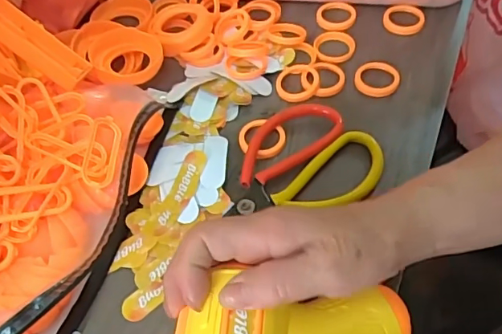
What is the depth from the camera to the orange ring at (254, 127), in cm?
37.9
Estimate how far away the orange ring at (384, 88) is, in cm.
40.7
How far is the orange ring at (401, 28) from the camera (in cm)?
44.4
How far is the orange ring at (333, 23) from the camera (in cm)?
45.2
